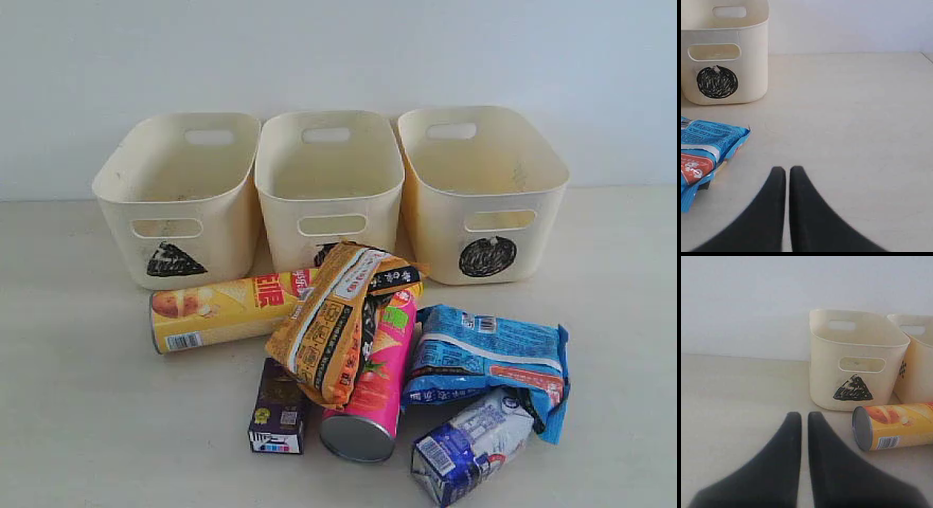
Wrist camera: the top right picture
Q: Looking at the image, how far left or right of the fingertips is the blue-white packet near [682, 152]? Reply in plain English.
A: Relative to the jaws, the side-to-side position of the blue-white packet near [682, 152] is 5.0 inches to the left.
Q: How far to go forward till I'm level with the blue-white packet near [682, 152]? Reply in plain English.
A: For the fingertips to be even with the blue-white packet near [682, 152], the arm must advance 6.8 inches.
